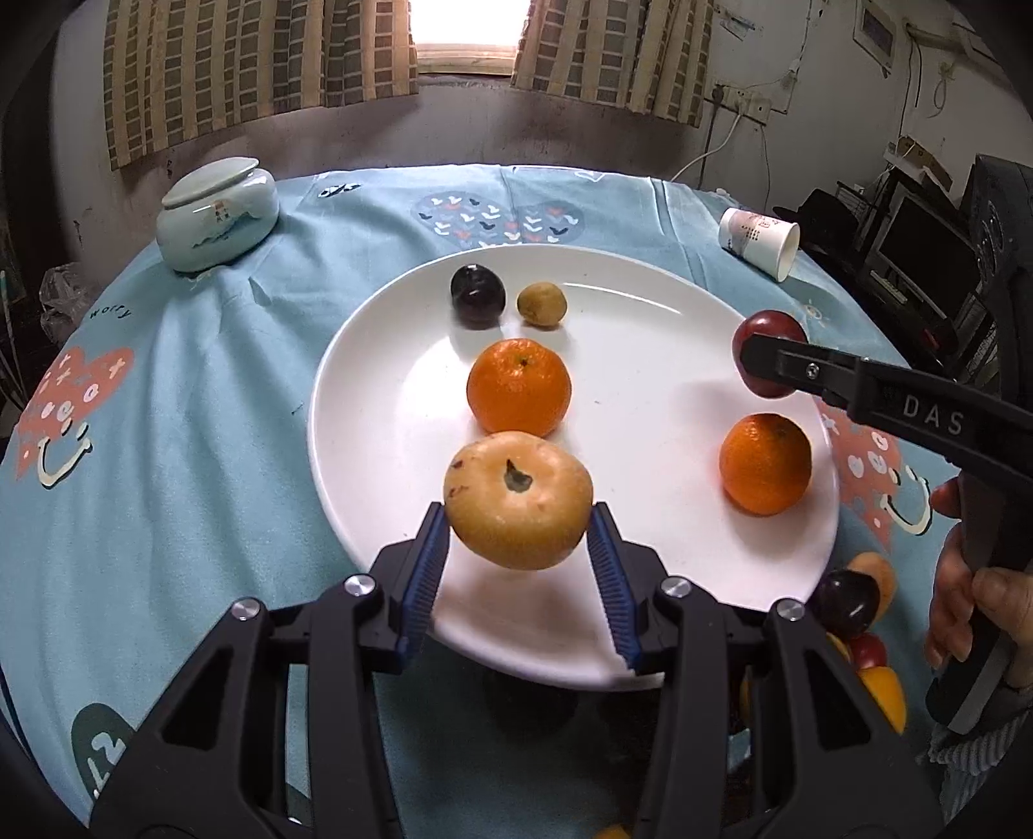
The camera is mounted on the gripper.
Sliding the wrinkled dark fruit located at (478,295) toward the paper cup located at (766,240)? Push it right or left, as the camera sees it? right
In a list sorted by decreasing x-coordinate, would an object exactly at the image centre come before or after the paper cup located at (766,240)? after
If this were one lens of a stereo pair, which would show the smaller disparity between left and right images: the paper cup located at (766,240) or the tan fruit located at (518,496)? the paper cup
